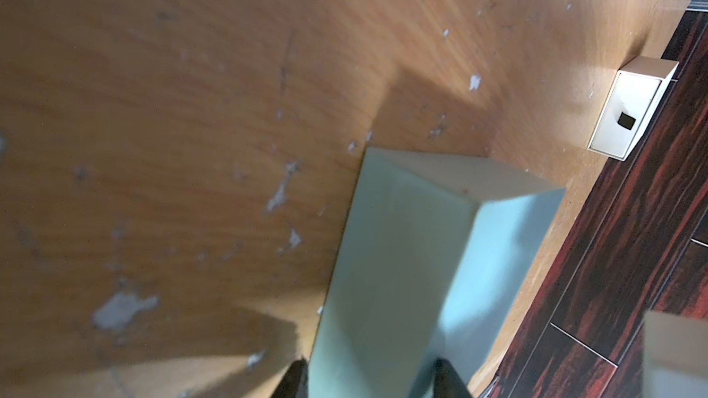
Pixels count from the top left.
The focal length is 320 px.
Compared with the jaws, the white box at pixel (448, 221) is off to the right.
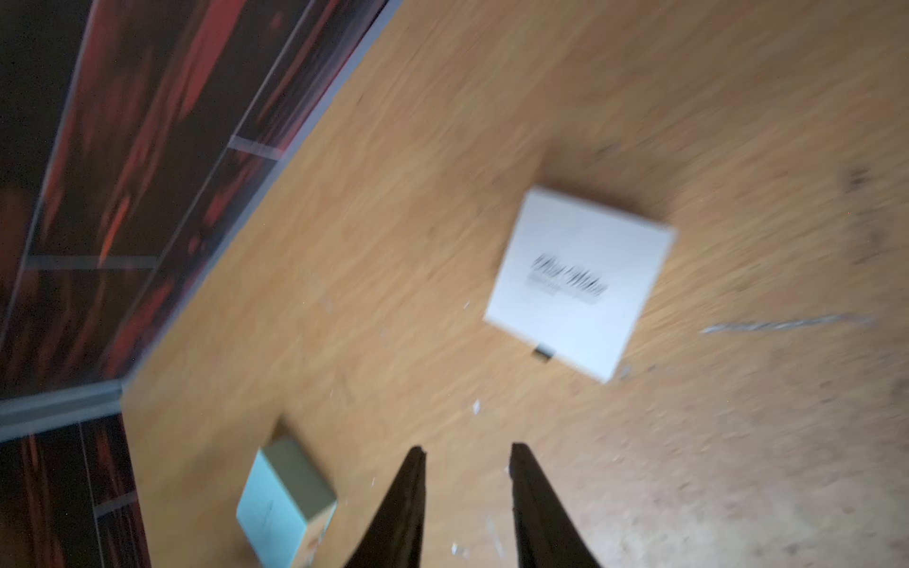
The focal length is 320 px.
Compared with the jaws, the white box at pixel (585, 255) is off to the right.
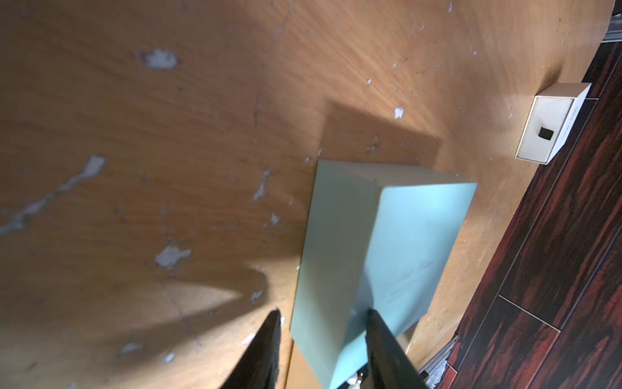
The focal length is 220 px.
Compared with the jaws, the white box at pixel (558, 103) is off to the right.
